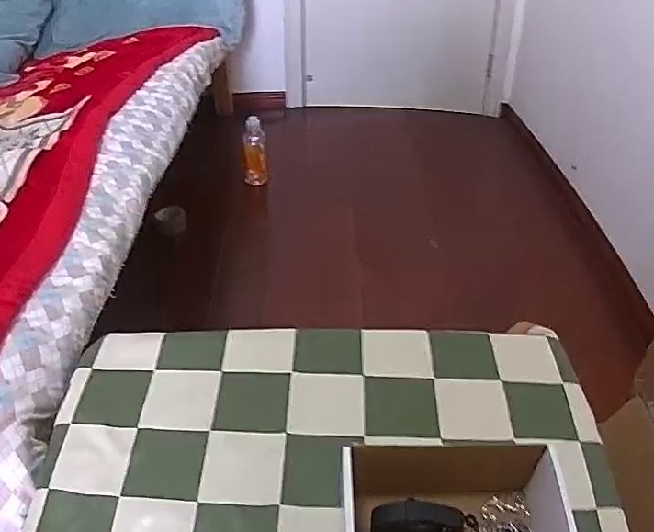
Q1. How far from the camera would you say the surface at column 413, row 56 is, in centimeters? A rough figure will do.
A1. The depth is 235 centimeters.

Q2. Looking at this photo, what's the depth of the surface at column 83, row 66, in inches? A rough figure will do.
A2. About 61 inches from the camera.

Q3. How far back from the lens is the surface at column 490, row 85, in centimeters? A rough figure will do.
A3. The surface at column 490, row 85 sits about 242 centimeters away.

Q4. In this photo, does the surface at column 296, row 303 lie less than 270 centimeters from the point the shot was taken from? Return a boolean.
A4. True

